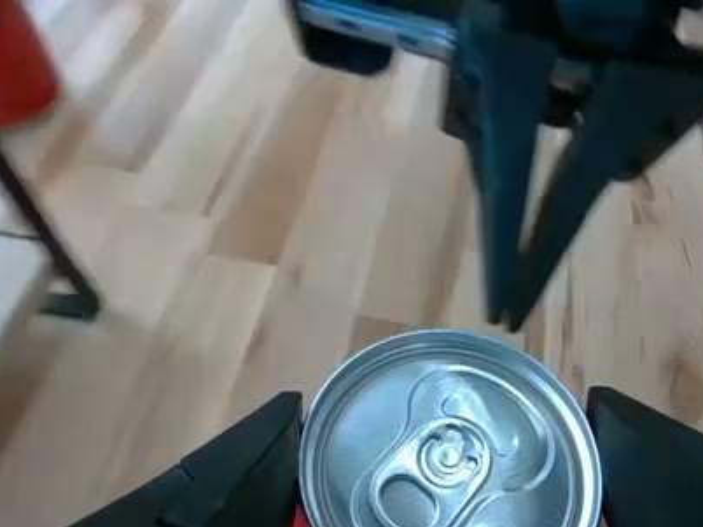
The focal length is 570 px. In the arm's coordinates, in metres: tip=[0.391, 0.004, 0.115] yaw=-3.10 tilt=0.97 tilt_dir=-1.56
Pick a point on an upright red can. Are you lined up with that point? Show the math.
Upright red can: pixel (446, 473)
Spot straight below the gripper: (446, 419)
Error right in the image ≈ -0.001 m
Error up in the image ≈ -0.012 m
Image right, in the arm's axes = (cos(yaw), sin(yaw)) = (cos(-3.10), sin(-3.10)) = (-0.999, -0.042)
Image up, in the arm's axes = (-sin(yaw), cos(yaw)) = (0.042, -0.999)
Move = error right × image right + error up × image up = -0.001 × (-0.999, -0.042) + (-0.012) × (0.042, -0.999) = (0.000, 0.012) m
Target = tip + move = (0.391, 0.004) + (0.000, 0.012) = (0.391, 0.016) m
Length of the move = √(0.000² + 0.012²) = 0.012 m
Lined up (within 0.02 m)? 0.012 < 0.02, so yes
